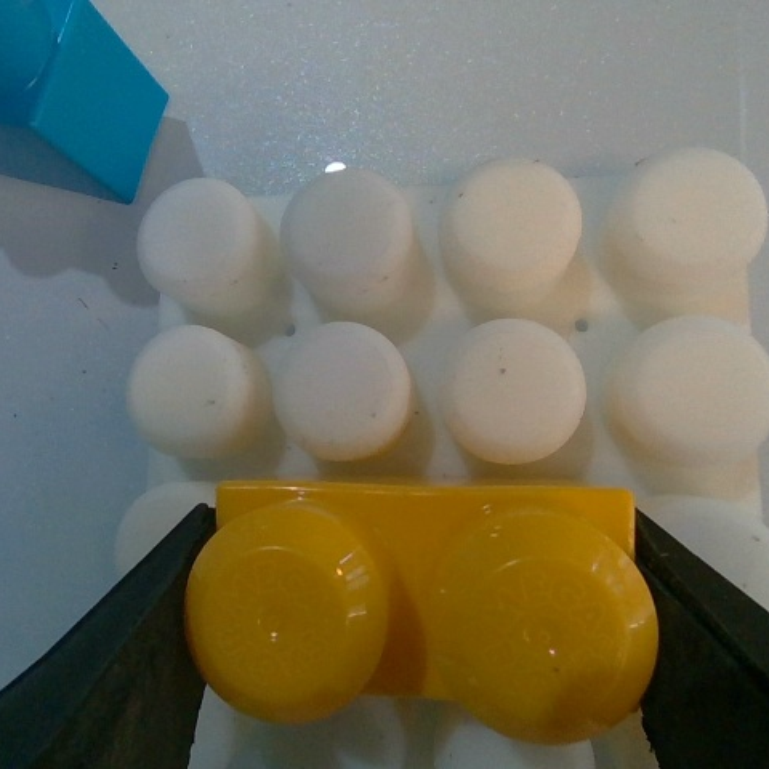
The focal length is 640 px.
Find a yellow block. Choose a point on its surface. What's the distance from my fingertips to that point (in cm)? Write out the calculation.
Where the fingertips would meet: at (410, 527), depth: about 10.2 cm
Yellow block: at (500, 599), depth: about 7.1 cm
Forward = object depth - fingertip depth = 7.1 - 10.2 = -3.1 cm
Right of the fingertips: about 0.7 cm
Down from the fingertips: about 0.2 cm
Total distance = sqrt(forward^2 + right^2 + down^2) = sqrt((-3.1)^2 + 0.7^2 + 0.2^2) = 3.2 cm
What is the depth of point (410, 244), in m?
0.124
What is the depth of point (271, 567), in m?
0.075
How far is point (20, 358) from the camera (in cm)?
16.4
